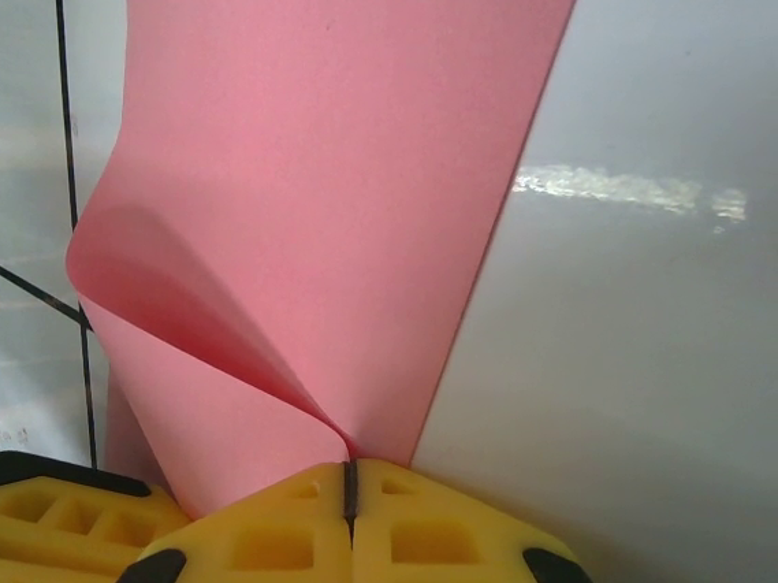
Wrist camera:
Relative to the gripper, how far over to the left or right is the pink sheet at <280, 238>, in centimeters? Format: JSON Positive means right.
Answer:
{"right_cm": -1.3}
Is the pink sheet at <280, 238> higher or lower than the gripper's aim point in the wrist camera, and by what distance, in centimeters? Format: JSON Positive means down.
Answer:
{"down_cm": -3.8}
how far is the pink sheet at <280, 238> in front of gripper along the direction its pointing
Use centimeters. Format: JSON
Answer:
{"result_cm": 2.3}
